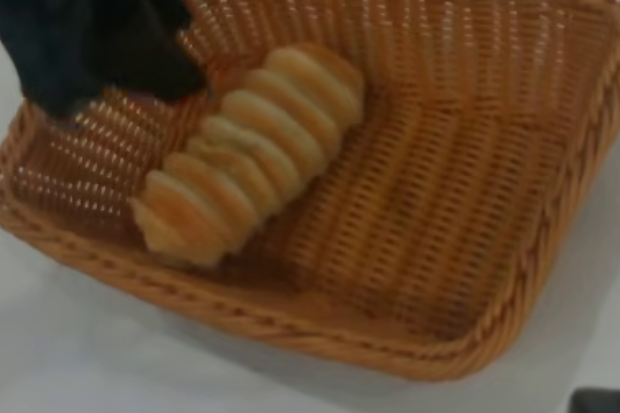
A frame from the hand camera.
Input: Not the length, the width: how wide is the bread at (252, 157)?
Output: 6.2 centimetres.
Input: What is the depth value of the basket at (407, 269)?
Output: 49.9 centimetres.
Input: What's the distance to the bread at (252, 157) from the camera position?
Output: 50.4 centimetres.
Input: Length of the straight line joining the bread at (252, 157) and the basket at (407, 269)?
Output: 9.6 centimetres.
